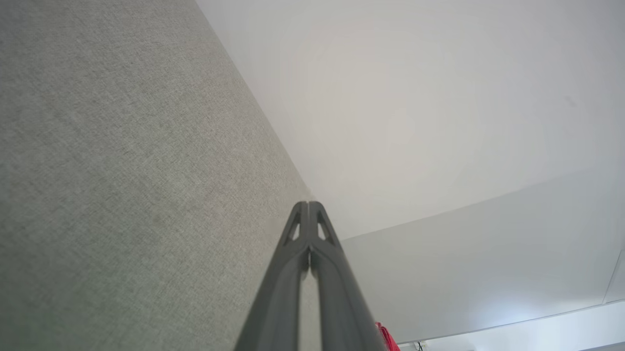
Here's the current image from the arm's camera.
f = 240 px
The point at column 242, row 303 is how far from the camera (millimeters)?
207
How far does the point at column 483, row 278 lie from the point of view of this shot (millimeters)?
838
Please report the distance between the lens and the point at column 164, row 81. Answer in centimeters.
21.8
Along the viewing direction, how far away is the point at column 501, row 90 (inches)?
20.7
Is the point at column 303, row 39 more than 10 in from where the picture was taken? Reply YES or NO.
YES
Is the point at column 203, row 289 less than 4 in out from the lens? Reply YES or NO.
NO
